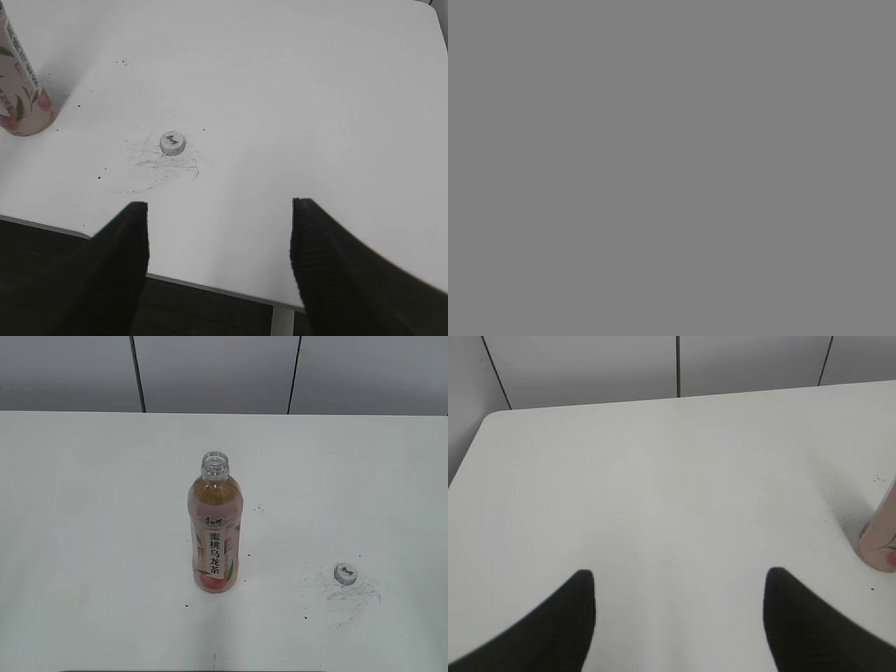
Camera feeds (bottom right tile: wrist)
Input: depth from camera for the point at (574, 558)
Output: It's about 449 millimetres away.
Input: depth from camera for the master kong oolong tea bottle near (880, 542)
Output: It's about 407 millimetres away.
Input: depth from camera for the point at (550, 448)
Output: It's about 620 millimetres away.
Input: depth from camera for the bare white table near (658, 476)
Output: It's about 561 millimetres away.
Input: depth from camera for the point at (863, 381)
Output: It's about 825 millimetres away.
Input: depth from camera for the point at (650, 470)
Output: It's about 572 millimetres away.
